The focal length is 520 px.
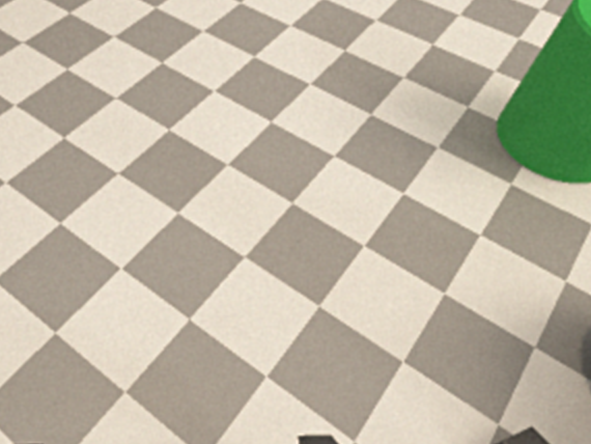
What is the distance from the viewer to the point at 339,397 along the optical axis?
0.627 feet

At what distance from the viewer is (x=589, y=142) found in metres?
0.248

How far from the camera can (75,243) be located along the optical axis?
0.686 ft

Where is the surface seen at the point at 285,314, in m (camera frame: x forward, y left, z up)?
(0.207, 0.005, -0.036)

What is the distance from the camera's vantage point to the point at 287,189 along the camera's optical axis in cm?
24.4

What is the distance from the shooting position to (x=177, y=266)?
0.211m

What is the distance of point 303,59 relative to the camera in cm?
30.0

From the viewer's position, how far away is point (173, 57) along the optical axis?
28.7 cm

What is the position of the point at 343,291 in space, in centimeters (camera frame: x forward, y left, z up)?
(21.7, -1.7, -2.8)

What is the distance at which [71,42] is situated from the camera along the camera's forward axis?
0.929 ft

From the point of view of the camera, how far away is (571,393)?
208 millimetres
